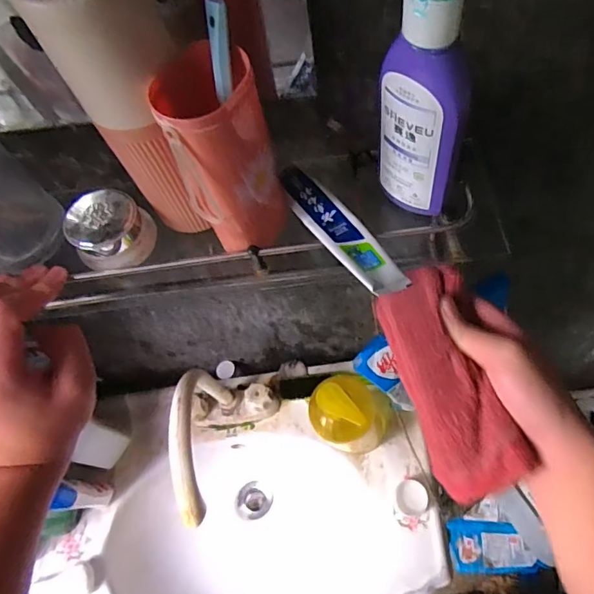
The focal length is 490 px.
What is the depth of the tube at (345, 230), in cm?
36.8
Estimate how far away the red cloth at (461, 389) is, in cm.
36.7
